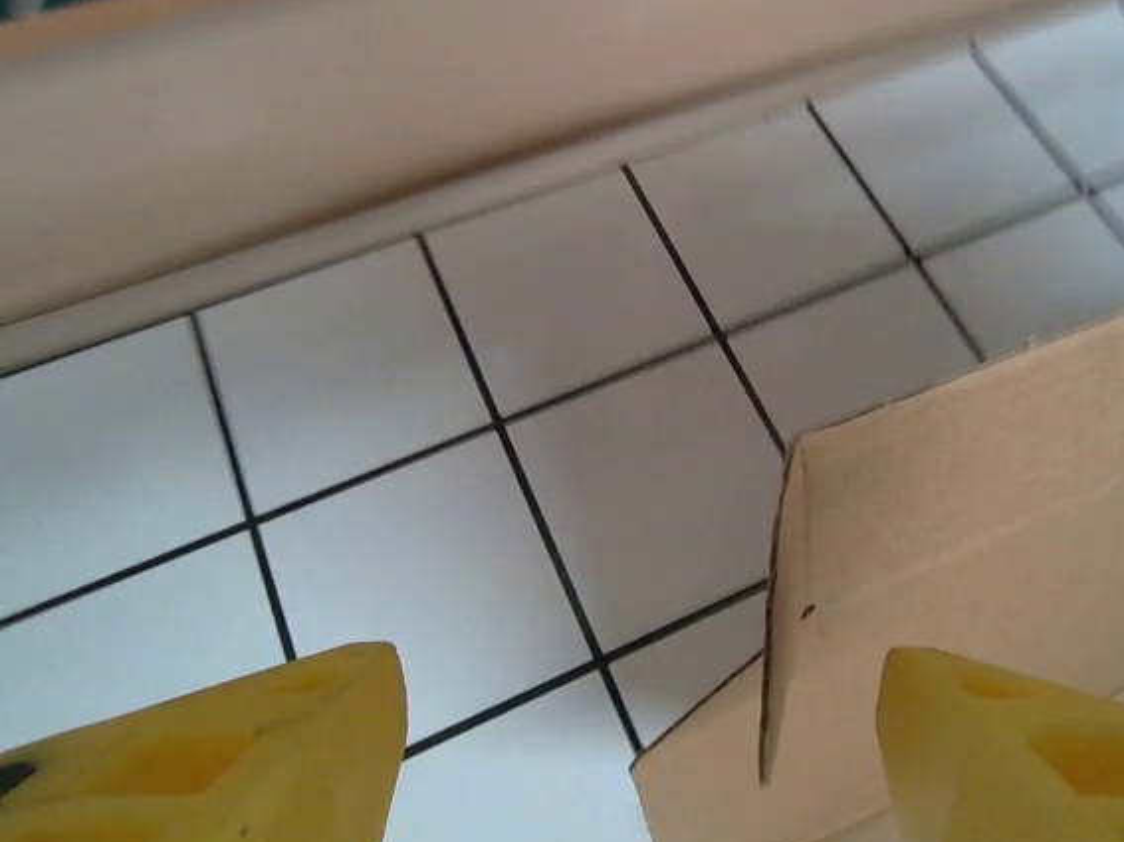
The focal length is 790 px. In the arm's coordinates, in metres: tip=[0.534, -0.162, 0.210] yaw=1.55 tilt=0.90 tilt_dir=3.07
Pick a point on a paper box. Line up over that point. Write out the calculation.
Paper box: at (1031, 494)
Where the gripper would land: (603, 738)
Offset right in the image ≈ 0.069 m
Offset up in the image ≈ 0.034 m
Image right, in the arm's axes = (cos(yaw), sin(yaw)) = (cos(1.55), sin(1.55)) = (0.021, 1.000)
Image up, in the arm's axes = (-sin(yaw), cos(yaw)) = (-1.000, 0.021)
Move = offset right · image right + offset up · image up = 0.069 · (0.021, 1.000) + 0.034 · (-1.000, 0.021) = (-0.033, 0.070) m
Target = tip + move = (0.534, -0.162) + (-0.033, 0.070) = (0.501, -0.092) m
Length of the move = √((-0.033)² + 0.070²) = 0.077 m
Lined up to begin with (within 0.02 m)? 0.077 ≥ 0.02, so no
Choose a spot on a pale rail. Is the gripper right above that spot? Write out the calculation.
Pale rail: at (595, 78)
Where the gripper would land: (603, 738)
Offset right in the image ≈ -0.010 m
Offset up in the image ≈ 0.276 m
Image right, in the arm's axes = (cos(yaw), sin(yaw)) = (cos(1.55), sin(1.55)) = (0.021, 1.000)
Image up, in the arm's axes = (-sin(yaw), cos(yaw)) = (-1.000, 0.021)
Move = offset right · image right + offset up · image up = -0.010 · (0.021, 1.000) + 0.276 · (-1.000, 0.021) = (-0.276, -0.004) m
Target = tip + move = (0.534, -0.162) + (-0.276, -0.004) = (0.258, -0.166) m
Length of the move = √((-0.276)² + (-0.004)²) = 0.276 m
Lined up (within 0.02 m)? 0.276 ≥ 0.02, so no
